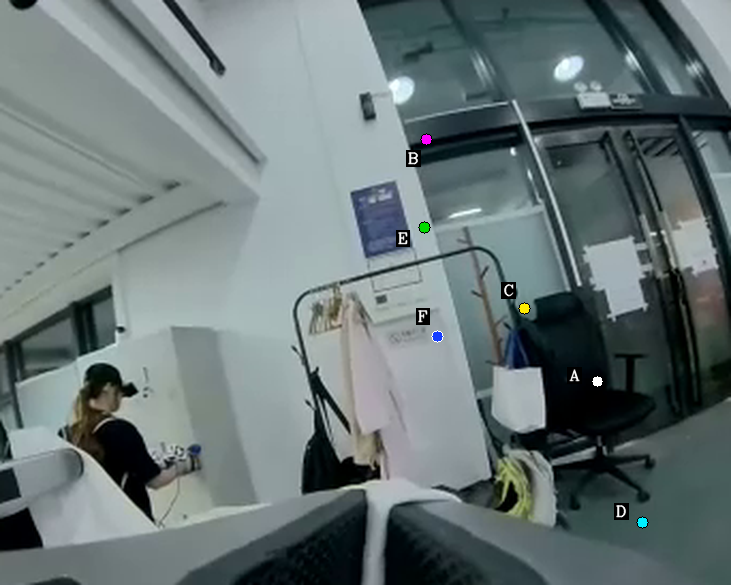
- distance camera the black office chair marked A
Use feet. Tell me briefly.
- Around 6.3 feet.
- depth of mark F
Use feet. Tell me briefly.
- Close to 6.3 feet.
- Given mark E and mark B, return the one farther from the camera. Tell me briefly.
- I think mark B.
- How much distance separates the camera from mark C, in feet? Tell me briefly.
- Depth: 7.1 feet.
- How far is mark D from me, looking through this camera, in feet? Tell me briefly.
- Roughly 3.5 feet.
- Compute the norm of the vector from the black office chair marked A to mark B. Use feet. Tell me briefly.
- Around 7.0 feet.
